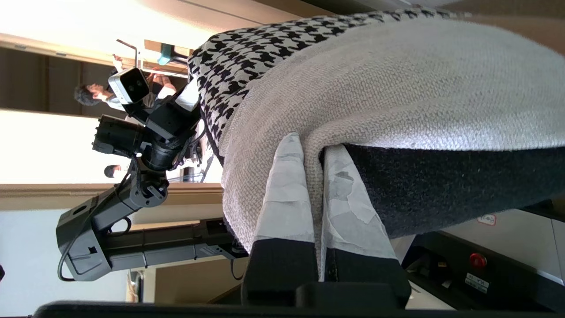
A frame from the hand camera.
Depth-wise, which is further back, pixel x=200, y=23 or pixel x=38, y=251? Pixel x=38, y=251.
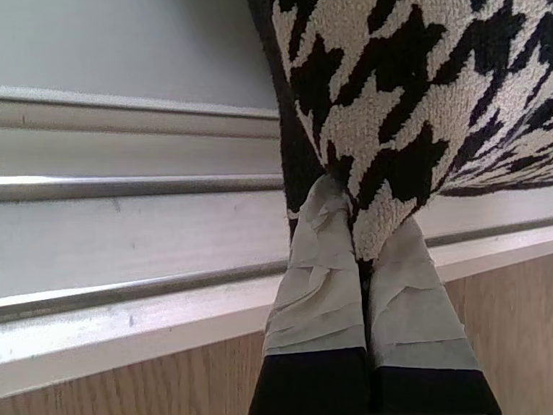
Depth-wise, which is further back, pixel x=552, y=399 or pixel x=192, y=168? Pixel x=552, y=399.
